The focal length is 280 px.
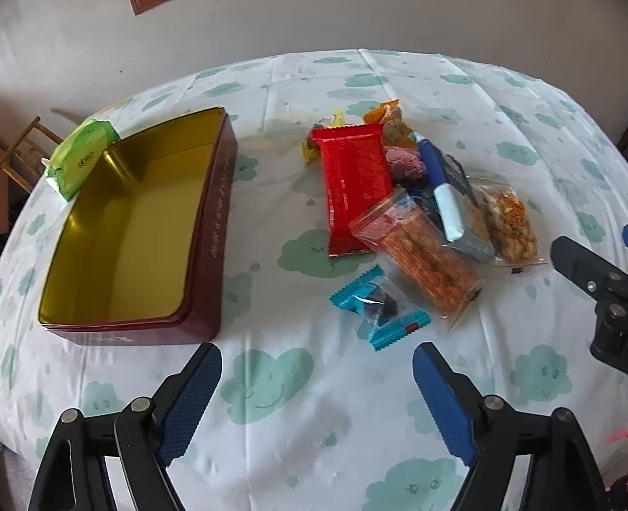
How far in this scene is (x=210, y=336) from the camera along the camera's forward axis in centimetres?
17.8

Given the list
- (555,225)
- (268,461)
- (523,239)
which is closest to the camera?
(268,461)

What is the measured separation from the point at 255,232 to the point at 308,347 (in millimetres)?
104

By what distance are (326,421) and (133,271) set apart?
20.7 cm

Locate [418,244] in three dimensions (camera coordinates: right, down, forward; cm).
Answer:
(7.2, -0.8, 18.3)

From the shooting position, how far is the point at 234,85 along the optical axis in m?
0.395

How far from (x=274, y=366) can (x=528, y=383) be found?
0.184 m

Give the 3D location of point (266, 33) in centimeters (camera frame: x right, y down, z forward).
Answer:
(-19.4, -90.6, 86.3)

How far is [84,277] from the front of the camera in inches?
8.68

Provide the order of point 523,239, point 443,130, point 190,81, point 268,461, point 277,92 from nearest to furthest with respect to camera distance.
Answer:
1. point 268,461
2. point 523,239
3. point 443,130
4. point 277,92
5. point 190,81

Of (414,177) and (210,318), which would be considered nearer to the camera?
(210,318)

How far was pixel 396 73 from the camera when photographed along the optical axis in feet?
1.232

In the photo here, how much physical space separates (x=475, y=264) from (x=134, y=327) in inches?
9.77

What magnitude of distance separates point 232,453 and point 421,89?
0.479m

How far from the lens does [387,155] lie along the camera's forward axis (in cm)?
22.8

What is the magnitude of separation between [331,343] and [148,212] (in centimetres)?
22.7

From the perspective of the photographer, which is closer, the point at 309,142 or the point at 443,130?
the point at 309,142

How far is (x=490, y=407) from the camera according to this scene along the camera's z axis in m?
0.063

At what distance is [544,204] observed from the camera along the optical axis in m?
0.221

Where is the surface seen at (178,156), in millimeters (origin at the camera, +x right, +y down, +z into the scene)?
(-161, -120, 293)

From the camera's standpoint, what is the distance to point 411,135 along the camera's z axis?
0.233 meters

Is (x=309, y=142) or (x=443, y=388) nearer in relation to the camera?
(x=443, y=388)

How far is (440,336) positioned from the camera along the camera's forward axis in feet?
0.557
